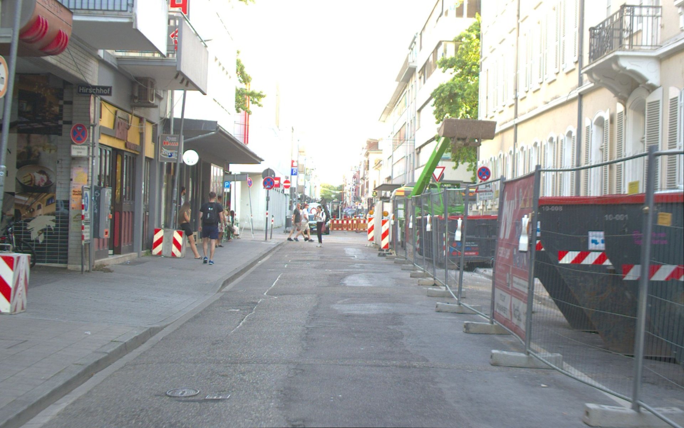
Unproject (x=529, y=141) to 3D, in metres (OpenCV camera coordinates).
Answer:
(6.95, -2.47, 44.63)

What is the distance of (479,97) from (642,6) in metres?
34.8

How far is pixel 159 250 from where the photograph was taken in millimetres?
33807

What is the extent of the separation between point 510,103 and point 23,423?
4277 centimetres

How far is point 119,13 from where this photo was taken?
68.4 ft

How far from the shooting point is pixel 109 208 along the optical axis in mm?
24742

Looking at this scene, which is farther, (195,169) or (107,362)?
(195,169)

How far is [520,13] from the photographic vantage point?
47.9 meters

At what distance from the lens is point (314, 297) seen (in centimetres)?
2294

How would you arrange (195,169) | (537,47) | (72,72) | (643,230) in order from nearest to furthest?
(643,230) < (72,72) < (195,169) < (537,47)

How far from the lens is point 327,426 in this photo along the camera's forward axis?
8.62 metres

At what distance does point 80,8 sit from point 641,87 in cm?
1318

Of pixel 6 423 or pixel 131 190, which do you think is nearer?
pixel 6 423

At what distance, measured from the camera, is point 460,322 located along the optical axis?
17979mm

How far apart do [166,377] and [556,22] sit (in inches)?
1199

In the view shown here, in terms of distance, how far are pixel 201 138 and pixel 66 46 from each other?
17805mm

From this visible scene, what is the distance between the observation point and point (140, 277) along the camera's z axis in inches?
995

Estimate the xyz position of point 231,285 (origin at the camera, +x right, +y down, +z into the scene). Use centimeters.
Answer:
(-224, 155, 2517)

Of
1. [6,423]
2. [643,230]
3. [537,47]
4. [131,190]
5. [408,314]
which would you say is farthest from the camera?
[537,47]

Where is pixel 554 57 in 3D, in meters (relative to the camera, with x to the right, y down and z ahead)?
(6.96, -4.88, 39.51)

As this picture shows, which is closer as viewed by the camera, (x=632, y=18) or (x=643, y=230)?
(x=643, y=230)

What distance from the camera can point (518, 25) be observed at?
159 ft

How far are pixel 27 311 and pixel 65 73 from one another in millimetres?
7400
